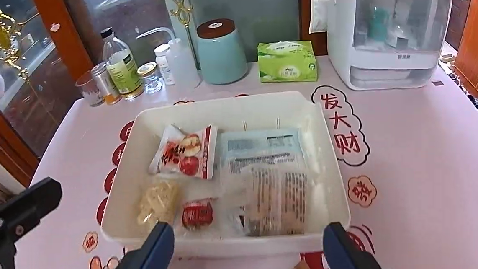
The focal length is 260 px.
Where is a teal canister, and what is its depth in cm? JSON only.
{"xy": [222, 52], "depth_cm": 51.3}
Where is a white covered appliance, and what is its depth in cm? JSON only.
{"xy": [386, 24], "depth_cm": 39.2}
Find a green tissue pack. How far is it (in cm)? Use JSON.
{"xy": [287, 65], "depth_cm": 51.7}
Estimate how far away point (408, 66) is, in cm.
42.9
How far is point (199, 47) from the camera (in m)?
0.518
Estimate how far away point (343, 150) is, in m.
0.420
